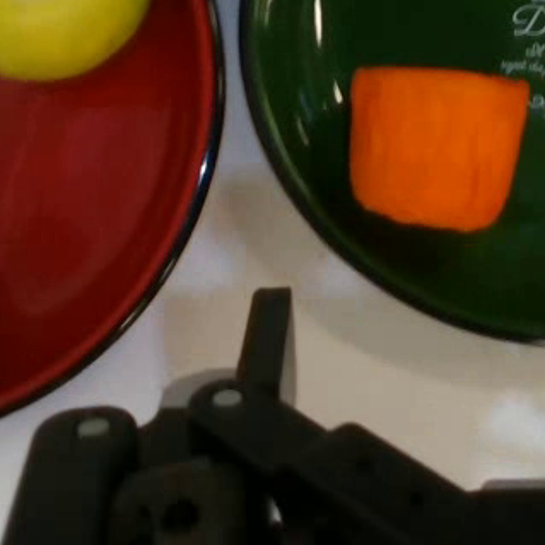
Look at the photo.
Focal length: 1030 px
Which side of the image would the orange block near (x=436, y=134) move toward on its way to the red plate near (x=67, y=187), the left or the right?
1. right 2. left

2

Looking at this image, is the orange block near (x=436, y=134) too wide for a gripper whose fingers open to 0.03 m?
1. No 2. Yes

2

